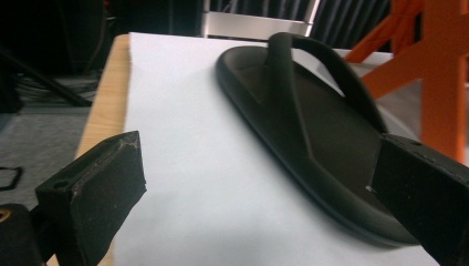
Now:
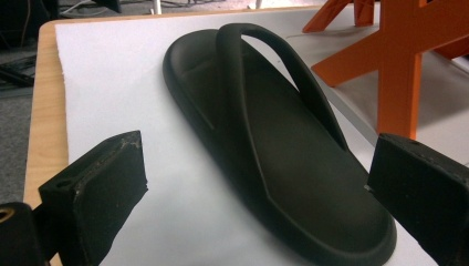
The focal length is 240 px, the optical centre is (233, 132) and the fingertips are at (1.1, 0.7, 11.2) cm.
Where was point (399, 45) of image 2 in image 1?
[443, 51]
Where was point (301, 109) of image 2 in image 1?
[345, 107]
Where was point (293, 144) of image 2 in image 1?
[337, 130]
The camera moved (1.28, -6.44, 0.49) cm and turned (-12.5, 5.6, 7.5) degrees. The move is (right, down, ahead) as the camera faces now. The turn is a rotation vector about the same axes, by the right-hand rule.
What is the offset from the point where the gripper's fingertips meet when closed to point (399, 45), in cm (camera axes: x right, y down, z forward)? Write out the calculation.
Same point in image 1: (443, 51)
Lens distortion: small
Without the rotation = (443, 51) rotated by (12.5, -5.6, -7.5) degrees = (410, -31)
Shift in y = -31 − 45 = -76 px
Pixels from centre = -31 − 132 = -163 px
Depth = (focal length × move down − pixels from centre × move ahead) / shift = (240 × (-6.44) − (-163) × 0.49) / (-76) = (-1545.6 − (-79.87)) / (-76) = -1465.73 / (-76) = 19.3 cm
Right of the camera ≈ 13.5 cm
Down from the camera ≈ -7.0 cm
Offset = (right, down, depth) − fingertips = (13.5, -7.0, 19.3) − (1.1, 0.7, 11.2) = (12.4, -7.7, 8.1) cm
Between the fingers? no
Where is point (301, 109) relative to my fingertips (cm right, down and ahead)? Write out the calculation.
Same point in image 1: (345, 107)
Lens distortion: small
Without the rotation = (345, 107) rotated by (12.5, -5.6, -7.5) degrees = (315, 41)
Shift in y = 41 − 109 = -68 px
Pixels from centre = 41 − 132 = -91 px
Depth = (focal length × move down − pixels from centre × move ahead) / shift = (240 × (-6.44) − (-91) × 0.49) / (-68) = (-1545.6 − (-44.59)) / (-68) = -1501.01 / (-68) = 22.1 cm
Right of the camera = (x − centre x) × depth / focal length = (301 − 233) × 22.1 / 240 = 6.3 cm
Down from the camera = (y − centre y) × depth / focal length = (109 − 132) × 22.1 / 240 = -2.1 cm
Offset = (right, down, depth) − fingertips = (6.3, -2.1, 22.1) − (1.1, 0.7, 11.2) = (5.2, -2.8, 10.9) cm
Between the fingers? no
